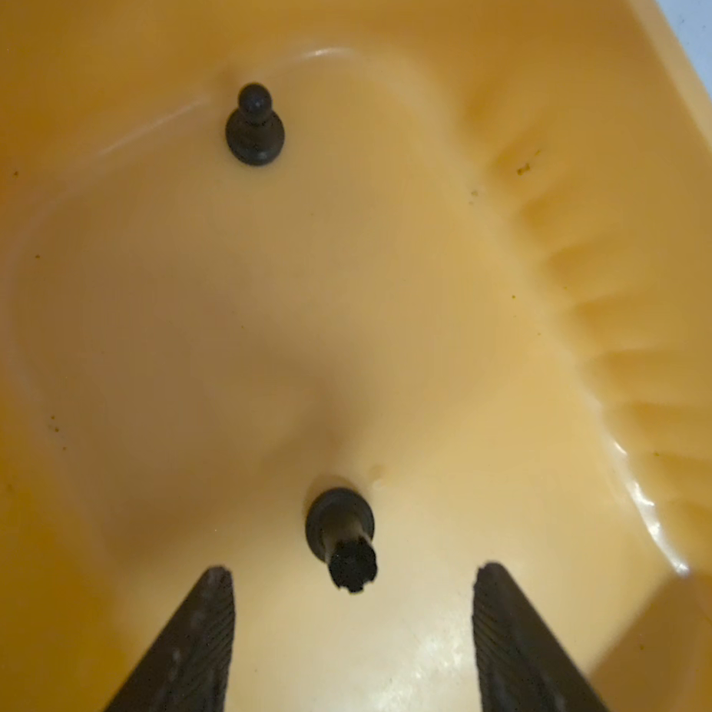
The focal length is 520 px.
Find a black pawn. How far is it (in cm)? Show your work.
Position in the image: (254, 127)
Opposite edges: (238, 94), (267, 163)
Span in the image = √((267 - 238)² + (163 - 94)²) = 75 px
Real span ≈ 1.8 cm
Depth = focal length · real span / span in the image = 520 · 1.8 / 75 = 12.5 cm
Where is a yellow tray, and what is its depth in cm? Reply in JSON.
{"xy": [24, 351], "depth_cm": 12.8}
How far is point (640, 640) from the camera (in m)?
0.153
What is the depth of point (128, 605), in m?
0.126
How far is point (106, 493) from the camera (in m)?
0.128
